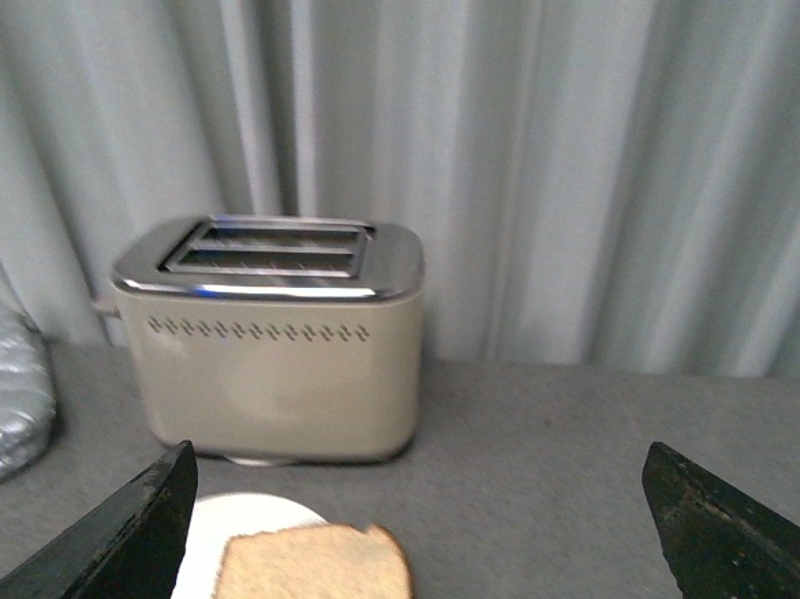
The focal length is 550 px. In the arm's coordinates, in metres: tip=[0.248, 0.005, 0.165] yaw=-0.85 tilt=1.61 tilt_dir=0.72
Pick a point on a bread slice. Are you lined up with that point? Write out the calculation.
Bread slice: pixel (316, 590)
Going straight down, the gripper lands: below the image
Error right in the image ≈ -0.046 m
Error up in the image ≈ 0.160 m
Image right, in the arm's axes = (cos(yaw), sin(yaw)) = (cos(-0.85), sin(-0.85)) = (0.660, -0.751)
Image up, in the arm's axes = (-sin(yaw), cos(yaw)) = (0.751, 0.660)
Move = error right × image right + error up × image up = -0.046 × (0.660, -0.751) + 0.160 × (0.751, 0.660) = (0.090, 0.140) m
Target = tip + move = (0.248, 0.005) + (0.090, 0.140) = (0.338, 0.145) m
Distance to move = √(0.090² + 0.140²) = 0.166 m
Lined up (within 0.02 m)? 0.166 ≥ 0.02, so no
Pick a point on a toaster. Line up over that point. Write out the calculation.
Toaster: pixel (273, 326)
Going straight down, the gripper lands: below the image
Error right in the image ≈ -0.079 m
Error up in the image ≈ 0.287 m
Image right, in the arm's axes = (cos(yaw), sin(yaw)) = (cos(-0.85), sin(-0.85)) = (0.660, -0.751)
Image up, in the arm's axes = (-sin(yaw), cos(yaw)) = (0.751, 0.660)
Move = error right × image right + error up × image up = -0.079 × (0.660, -0.751) + 0.287 × (0.751, 0.660) = (0.163, 0.249) m
Target = tip + move = (0.248, 0.005) + (0.163, 0.249) = (0.411, 0.254) m
Distance to move = √(0.163² + 0.249²) = 0.298 m
Lined up before the move (within 0.02 m)? 0.298 ≥ 0.02, so no
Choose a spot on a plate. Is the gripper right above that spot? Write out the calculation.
Plate: pixel (221, 517)
Going straight down, the gripper lands: below the image
Error right in the image ≈ -0.128 m
Error up in the image ≈ 0.236 m
Image right, in the arm's axes = (cos(yaw), sin(yaw)) = (cos(-0.85), sin(-0.85)) = (0.660, -0.751)
Image up, in the arm's axes = (-sin(yaw), cos(yaw)) = (0.751, 0.660)
Move = error right × image right + error up × image up = -0.128 × (0.660, -0.751) + 0.236 × (0.751, 0.660) = (0.093, 0.252) m
Target = tip + move = (0.248, 0.005) + (0.093, 0.252) = (0.341, 0.257) m
Distance to move = √(0.093² + 0.252²) = 0.269 m
Lined up (within 0.02 m)? 0.269 ≥ 0.02, so no
